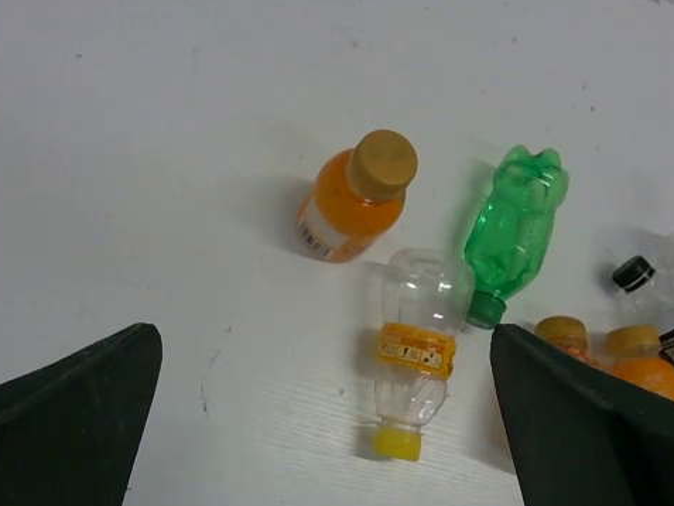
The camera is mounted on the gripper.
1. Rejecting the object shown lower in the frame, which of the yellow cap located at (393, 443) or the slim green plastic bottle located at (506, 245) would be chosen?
The slim green plastic bottle.
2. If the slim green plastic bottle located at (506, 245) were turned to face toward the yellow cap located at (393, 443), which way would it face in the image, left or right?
Left.
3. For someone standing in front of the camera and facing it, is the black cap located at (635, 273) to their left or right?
Left.
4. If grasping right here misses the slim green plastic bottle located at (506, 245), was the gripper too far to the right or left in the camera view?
Left.
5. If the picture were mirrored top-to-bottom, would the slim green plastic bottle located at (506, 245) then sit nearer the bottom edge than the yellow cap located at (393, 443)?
Yes.
